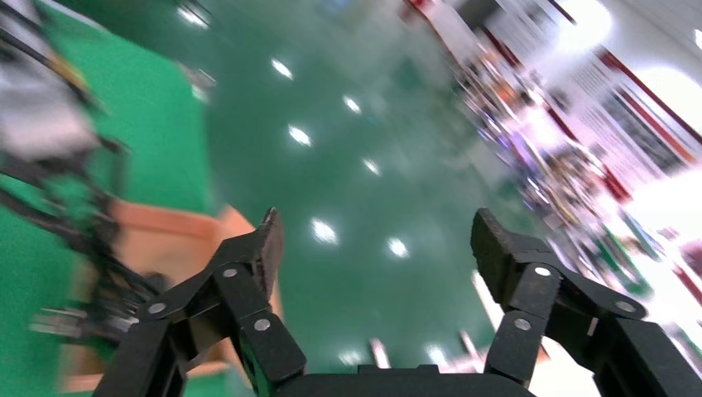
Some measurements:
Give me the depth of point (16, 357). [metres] 0.406 m
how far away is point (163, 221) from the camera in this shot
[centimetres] 60.3 cm
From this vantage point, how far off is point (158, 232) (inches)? 23.4 in
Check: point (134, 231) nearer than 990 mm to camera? yes
